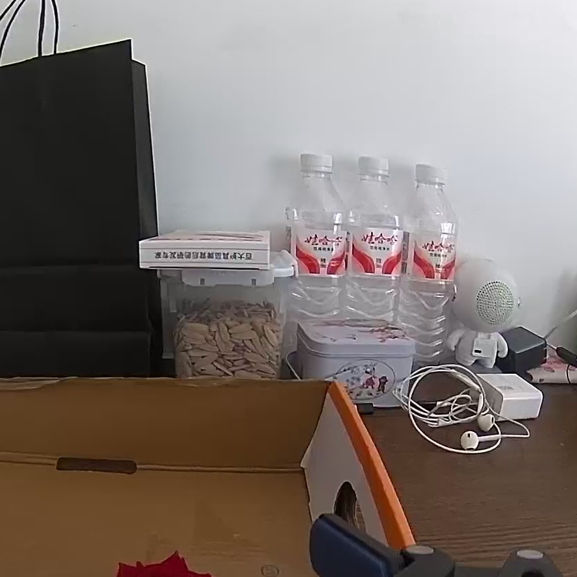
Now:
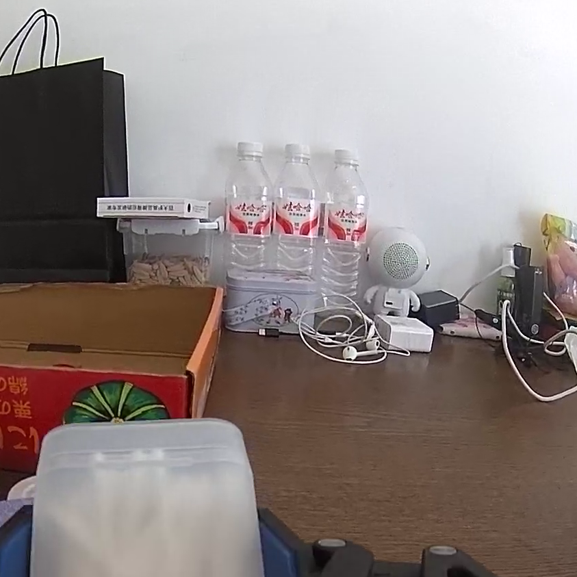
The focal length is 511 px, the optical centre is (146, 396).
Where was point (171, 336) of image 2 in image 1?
[266, 446]
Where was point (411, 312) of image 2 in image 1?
[499, 359]
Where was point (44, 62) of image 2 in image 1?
[43, 49]
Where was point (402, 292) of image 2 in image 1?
[491, 337]
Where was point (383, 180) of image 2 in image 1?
[465, 200]
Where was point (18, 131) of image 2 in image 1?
[12, 144]
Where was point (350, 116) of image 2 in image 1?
[428, 122]
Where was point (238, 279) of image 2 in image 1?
[322, 342]
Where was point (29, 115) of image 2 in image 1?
[27, 121]
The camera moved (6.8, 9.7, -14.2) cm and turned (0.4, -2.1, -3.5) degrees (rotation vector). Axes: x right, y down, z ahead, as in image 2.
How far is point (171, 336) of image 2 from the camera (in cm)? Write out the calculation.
Same point in image 1: (266, 446)
Lens distortion: small
With the camera's turn undone = (266, 446) rotated by (-0.4, 2.1, 3.5) degrees = (283, 458)
Disparity in y = 458 − 336 = 122 px
Pixels from centre = 458 − 396 = 62 px
Depth = (focal length × move down − pixels from centre × move ahead) / disparity = (511 × 9.7 − 62 × (-14.2)) / 122 = (4956.7 − (-880.4)) / 122 = 5837.1 / 122 = 47.8 cm
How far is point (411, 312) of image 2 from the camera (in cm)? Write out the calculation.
Same point in image 1: (499, 359)
Lens distortion: too large to triangulate
Depth by eye ≈ 60.7 cm
